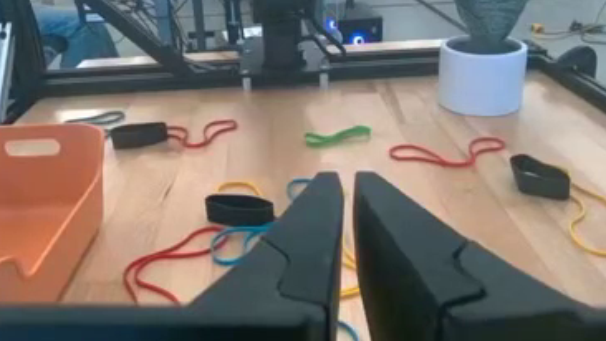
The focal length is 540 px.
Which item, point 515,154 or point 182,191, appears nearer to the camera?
point 182,191

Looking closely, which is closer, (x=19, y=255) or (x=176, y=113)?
(x=19, y=255)

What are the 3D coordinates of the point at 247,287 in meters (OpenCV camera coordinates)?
(-0.007, 0.014, 0.066)

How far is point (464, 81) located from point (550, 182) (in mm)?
192

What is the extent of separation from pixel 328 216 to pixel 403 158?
463 millimetres

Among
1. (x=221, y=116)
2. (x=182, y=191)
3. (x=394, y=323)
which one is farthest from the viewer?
(x=221, y=116)

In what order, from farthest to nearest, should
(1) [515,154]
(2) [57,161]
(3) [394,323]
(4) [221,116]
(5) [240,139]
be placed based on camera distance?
(4) [221,116], (5) [240,139], (1) [515,154], (2) [57,161], (3) [394,323]

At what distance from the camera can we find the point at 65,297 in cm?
37.1

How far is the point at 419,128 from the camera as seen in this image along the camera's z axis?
0.606 m

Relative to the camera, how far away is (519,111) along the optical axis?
2.081ft

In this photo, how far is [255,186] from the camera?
49.9 cm

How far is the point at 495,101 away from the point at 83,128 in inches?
17.45

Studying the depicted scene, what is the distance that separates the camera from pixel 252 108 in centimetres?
67.6

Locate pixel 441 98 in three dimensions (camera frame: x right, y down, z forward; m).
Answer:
(0.170, -0.090, 0.661)

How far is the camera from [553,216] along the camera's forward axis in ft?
1.455

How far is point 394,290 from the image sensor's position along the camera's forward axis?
0.263ft

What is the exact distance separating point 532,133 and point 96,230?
44.9cm

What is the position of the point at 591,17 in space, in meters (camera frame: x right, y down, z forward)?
(2.170, -1.152, 3.967)

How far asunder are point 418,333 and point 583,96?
0.687 metres

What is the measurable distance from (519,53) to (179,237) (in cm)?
42.4

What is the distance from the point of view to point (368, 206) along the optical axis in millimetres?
96

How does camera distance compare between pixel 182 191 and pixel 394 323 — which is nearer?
pixel 394 323

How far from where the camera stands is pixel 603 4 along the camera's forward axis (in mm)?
4101
